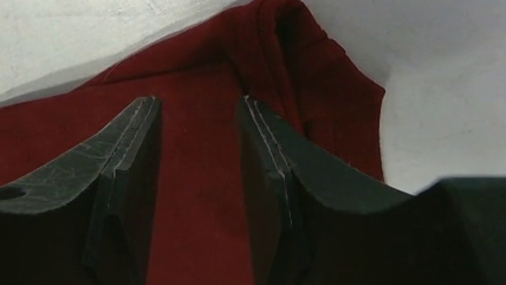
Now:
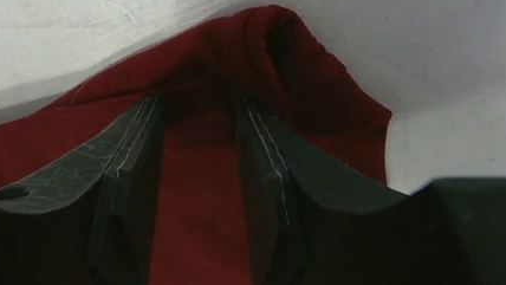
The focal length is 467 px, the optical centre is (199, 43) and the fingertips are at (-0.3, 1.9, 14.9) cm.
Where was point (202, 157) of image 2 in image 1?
[215, 132]
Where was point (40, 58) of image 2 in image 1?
[70, 44]
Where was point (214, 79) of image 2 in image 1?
[226, 59]
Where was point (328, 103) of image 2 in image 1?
[326, 79]
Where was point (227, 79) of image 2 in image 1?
[237, 59]
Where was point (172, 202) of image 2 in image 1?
[188, 175]
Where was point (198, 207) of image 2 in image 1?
[210, 179]
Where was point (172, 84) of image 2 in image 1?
[188, 65]
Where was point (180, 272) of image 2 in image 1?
[193, 243]
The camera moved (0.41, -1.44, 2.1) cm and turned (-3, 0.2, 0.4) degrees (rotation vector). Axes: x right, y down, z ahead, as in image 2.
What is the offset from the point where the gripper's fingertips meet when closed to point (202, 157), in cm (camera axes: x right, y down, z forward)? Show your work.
Match in image 1: (215, 132)
Lens distortion: small
With the camera's turn undone = (215, 132) rotated by (3, -0.2, -0.4) degrees = (214, 107)
Shift in y = 107 − 157 = -50 px
Pixels from centre = 107 − 43 = 64 px
Depth = (focal length × move down − pixels from centre × move ahead) / shift = (467 × (-1.44) − 64 × 2.1) / (-50) = (-672.48 − 134.4) / (-50) = -806.88 / (-50) = 16.1 cm
Right of the camera = (x − centre x) × depth / focal length = (202 − 199) × 16.1 / 467 = 0.1 cm
Down from the camera = (y − centre y) × depth / focal length = (157 − 43) × 16.1 / 467 = 3.9 cm
Offset = (right, down, depth) − fingertips = (0.1, 3.9, 16.1) − (-0.3, 1.9, 14.9) = (0.4, 2.0, 1.2) cm
Between the fingers? no
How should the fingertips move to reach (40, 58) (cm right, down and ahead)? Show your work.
Match in image 1: (70, 44)
Lens distortion: small
With the camera's turn undone = (70, 44) rotated by (3, -0.2, -0.4) degrees = (68, 20)
Shift in y = 20 − 58 = -38 px
Pixels from centre = 20 − 43 = -23 px
Depth = (focal length × move down − pixels from centre × move ahead) / shift = (467 × (-1.44) − (-23) × 2.1) / (-38) = (-672.48 − (-48.3)) / (-38) = -624.18 / (-38) = 16.4 cm
Right of the camera = (x − centre x) × depth / focal length = (40 − 199) × 16.4 / 467 = -5.6 cm
Down from the camera = (y − centre y) × depth / focal length = (58 − 43) × 16.4 / 467 = 0.5 cm
Offset = (right, down, depth) − fingertips = (-5.6, 0.5, 16.4) − (-0.3, 1.9, 14.9) = (-5.3, -1.4, 1.5) cm
Between the fingers? no
